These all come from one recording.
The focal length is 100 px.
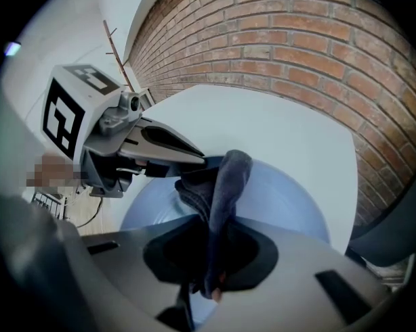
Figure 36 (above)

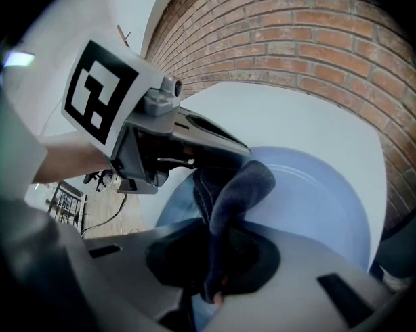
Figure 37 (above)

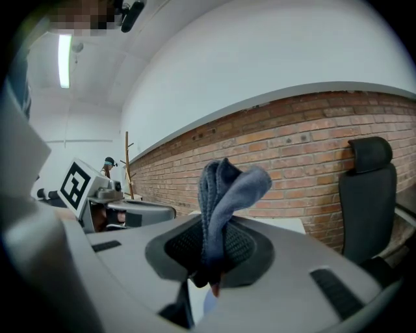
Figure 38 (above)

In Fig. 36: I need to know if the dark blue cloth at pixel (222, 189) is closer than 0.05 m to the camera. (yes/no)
no
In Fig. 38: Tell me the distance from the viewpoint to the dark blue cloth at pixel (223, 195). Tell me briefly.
Somewhere near 0.10 m.
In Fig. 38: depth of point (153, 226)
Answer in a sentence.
That's 0.07 m.
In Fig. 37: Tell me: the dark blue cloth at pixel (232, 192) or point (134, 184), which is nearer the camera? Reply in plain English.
The dark blue cloth at pixel (232, 192), by the look of it.
